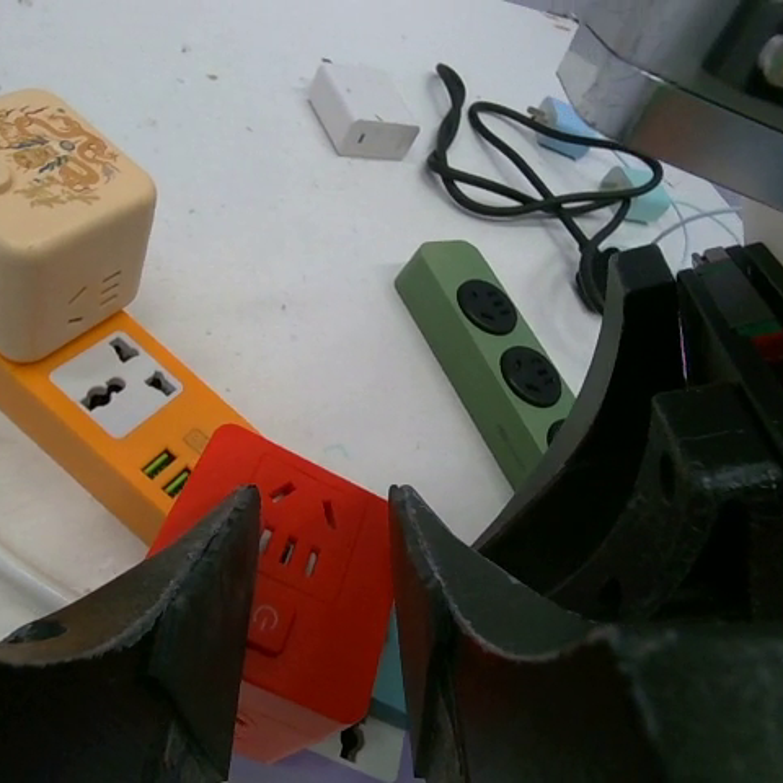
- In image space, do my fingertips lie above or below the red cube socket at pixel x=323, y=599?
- The fingertips appear above the red cube socket at pixel x=323, y=599 in the camera image.
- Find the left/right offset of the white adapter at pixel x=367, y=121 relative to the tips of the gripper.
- I'd say 0.014 meters right.
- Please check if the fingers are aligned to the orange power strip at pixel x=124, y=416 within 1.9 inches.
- no
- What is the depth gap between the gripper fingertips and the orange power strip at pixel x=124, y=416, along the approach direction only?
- About 0.058 meters.
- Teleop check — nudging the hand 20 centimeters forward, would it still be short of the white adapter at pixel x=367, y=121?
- yes
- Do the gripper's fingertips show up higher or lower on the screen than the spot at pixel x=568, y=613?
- The gripper's fingertips are higher in the picture.
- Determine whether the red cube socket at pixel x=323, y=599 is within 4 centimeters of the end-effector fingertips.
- yes
